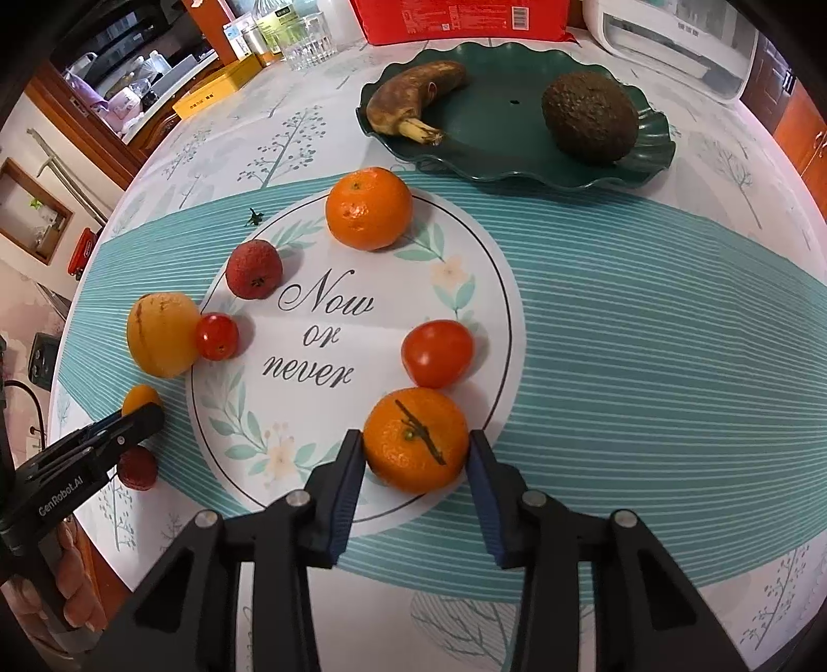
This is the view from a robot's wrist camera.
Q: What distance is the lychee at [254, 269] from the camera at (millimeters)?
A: Approximately 148 mm
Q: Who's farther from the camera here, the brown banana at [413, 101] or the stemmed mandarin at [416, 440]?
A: The brown banana
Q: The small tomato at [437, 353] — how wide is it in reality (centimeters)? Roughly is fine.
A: Approximately 3 cm
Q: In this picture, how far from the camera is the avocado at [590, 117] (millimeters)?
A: Approximately 113 mm
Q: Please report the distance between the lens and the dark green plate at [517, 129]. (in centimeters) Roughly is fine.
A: Approximately 17 cm
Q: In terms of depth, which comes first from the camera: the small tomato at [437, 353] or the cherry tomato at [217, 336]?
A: The small tomato
